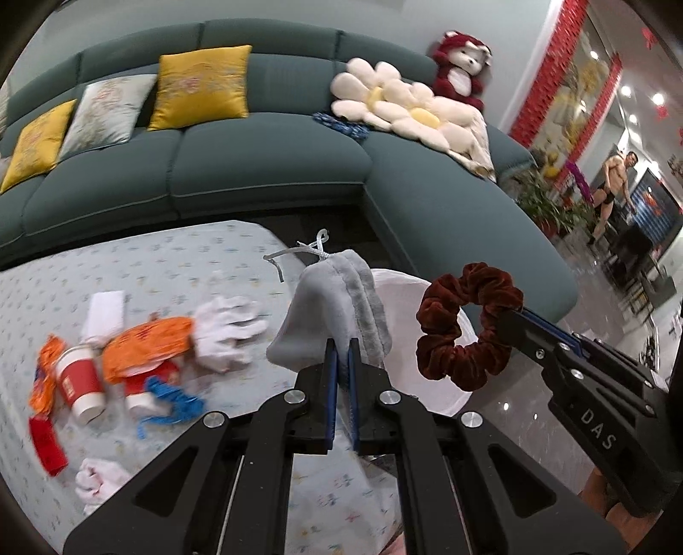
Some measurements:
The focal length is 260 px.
For the orange wrapper located at x=145, y=346 and the patterned table located at x=171, y=273, whose distance to the camera is larger?
Answer: patterned table
How far off is the white glove located at x=226, y=329 from whoever took this picture? I need it in inches.
Answer: 12.1
How far from the patterned table located at x=171, y=273 is the bin located at x=406, y=308? I need it in inches.
Answer: 15.8
The grey face mask located at x=329, y=312 — depth? I need it in inches.
Answer: 4.7
I want to know how far the spot at x=531, y=130 is from the camera. I need it in inches.
Answer: 51.4
How far is the spot at x=392, y=100 from where the picture was taken? I need it in inches.
Answer: 43.9
What is the distance between the camera and the bin located at x=406, y=308? I need it in inches.
Answer: 18.0
